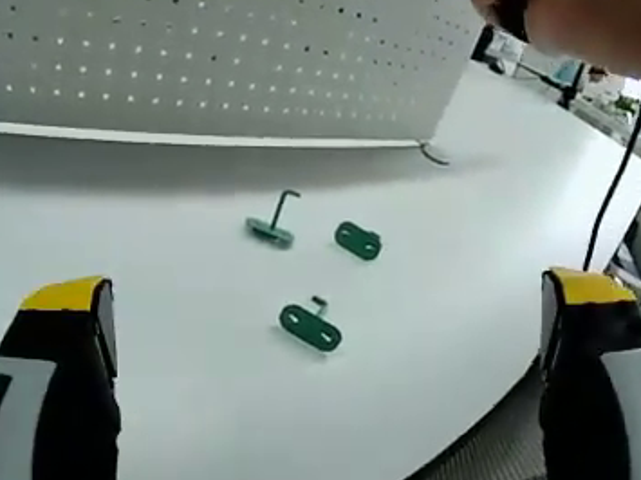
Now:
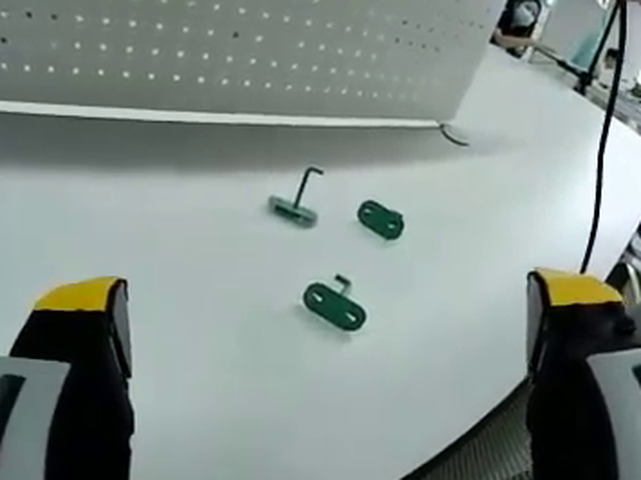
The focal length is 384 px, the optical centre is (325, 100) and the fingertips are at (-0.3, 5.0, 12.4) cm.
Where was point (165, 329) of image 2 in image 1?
[145, 346]
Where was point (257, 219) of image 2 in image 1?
[234, 240]
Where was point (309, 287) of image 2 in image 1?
[285, 309]
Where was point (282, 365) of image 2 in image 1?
[259, 384]
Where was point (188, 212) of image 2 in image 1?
[167, 232]
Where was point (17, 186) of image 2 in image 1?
out of view
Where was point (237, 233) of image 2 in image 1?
[215, 254]
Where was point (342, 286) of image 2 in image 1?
[318, 307]
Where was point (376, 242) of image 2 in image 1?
[353, 263]
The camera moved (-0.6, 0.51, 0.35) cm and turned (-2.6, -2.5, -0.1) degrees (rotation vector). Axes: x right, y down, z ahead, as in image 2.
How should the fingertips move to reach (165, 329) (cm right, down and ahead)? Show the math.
Match in image 1: (145, 346)
Lens distortion: too large to triangulate
Depth by eye: about 18.4 cm
Right of the camera: about -9.5 cm
Down from the camera: about 13.6 cm
From the fingertips = (right, down, depth) - fingertips = (-9.5, 13.6, 18.4) - (-0.3, 5.0, 12.4) = (-9.2, 8.6, 6.0) cm
Would the fingertips close on that exact spot? no
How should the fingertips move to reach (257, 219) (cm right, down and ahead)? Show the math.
Match in image 1: (234, 240)
Lens distortion: small
Corrected for the turn = (234, 240) rotated by (2.6, 2.5, 0.1) degrees = (253, 219)
Disparity in x = 253 - 257 = -4 px, too small to triangulate
Depth by eye: about 30.1 cm
Right of the camera: about -5.6 cm
Down from the camera: about 9.8 cm
From the fingertips = (right, down, depth) - fingertips = (-5.6, 9.8, 30.1) - (-0.3, 5.0, 12.4) = (-5.3, 4.8, 17.7) cm
Would the fingertips close on that exact spot? no
